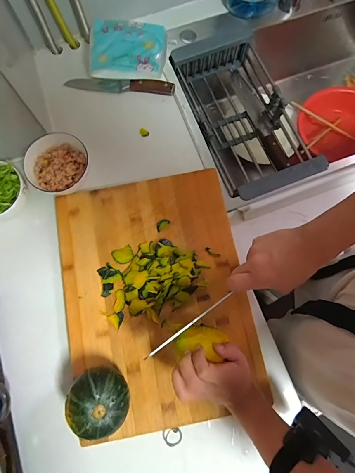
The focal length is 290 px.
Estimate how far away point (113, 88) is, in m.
0.594
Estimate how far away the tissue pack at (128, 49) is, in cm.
58.5
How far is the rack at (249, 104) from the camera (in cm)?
64.2
